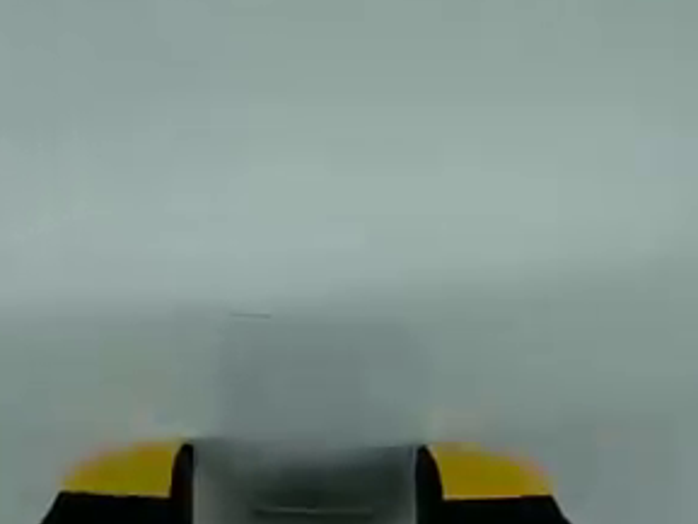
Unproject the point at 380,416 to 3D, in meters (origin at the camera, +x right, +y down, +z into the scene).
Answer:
(0.009, 0.039, 0.126)

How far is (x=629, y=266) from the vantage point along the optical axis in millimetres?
134

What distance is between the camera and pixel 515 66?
13.3 cm

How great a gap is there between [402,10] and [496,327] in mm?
90

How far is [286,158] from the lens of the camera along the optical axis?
0.126 metres

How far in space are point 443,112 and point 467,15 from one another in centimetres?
3.2

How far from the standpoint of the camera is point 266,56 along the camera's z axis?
0.415 feet

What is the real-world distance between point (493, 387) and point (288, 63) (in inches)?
4.00

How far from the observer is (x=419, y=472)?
114 mm

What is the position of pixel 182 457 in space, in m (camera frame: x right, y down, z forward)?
(-0.035, 0.043, 0.100)

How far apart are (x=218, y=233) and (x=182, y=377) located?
0.125 ft

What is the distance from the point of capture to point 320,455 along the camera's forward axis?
0.124 metres

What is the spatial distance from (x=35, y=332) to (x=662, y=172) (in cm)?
19.0

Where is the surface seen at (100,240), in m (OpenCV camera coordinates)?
(-0.064, -0.005, 0.121)

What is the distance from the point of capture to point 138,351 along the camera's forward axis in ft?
0.396

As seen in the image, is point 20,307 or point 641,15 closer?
point 20,307

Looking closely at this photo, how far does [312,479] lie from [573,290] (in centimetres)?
8.6

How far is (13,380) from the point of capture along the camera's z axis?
117 mm

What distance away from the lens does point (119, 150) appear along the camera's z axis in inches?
4.80
